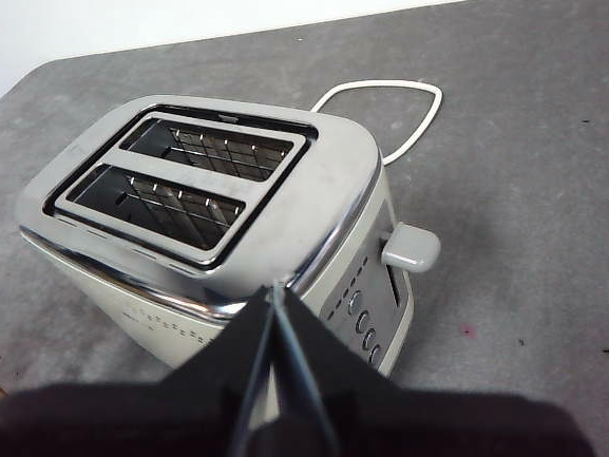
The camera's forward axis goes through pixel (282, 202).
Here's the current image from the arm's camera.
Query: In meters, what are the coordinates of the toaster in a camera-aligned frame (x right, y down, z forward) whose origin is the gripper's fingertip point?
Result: -0.062, -0.025, 0.177
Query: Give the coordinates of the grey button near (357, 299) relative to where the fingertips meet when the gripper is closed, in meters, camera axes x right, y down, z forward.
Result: 0.042, 0.029, 0.134
